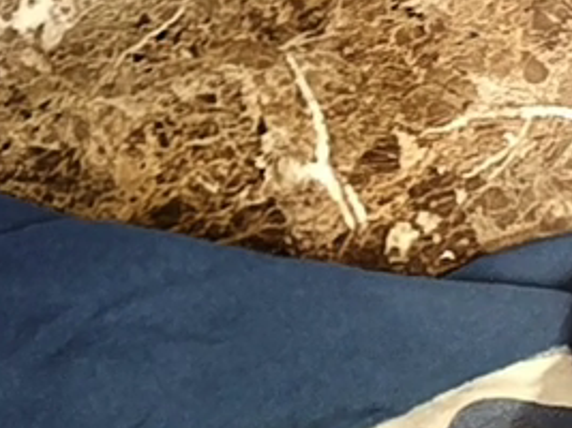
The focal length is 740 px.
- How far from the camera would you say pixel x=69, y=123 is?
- about 241 millimeters
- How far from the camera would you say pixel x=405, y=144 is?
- about 291 millimeters
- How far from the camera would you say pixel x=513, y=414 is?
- about 252 millimeters
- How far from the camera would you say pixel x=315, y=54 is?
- about 282 millimeters
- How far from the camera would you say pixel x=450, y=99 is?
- about 303 millimeters
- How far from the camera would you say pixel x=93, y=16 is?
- about 249 millimeters
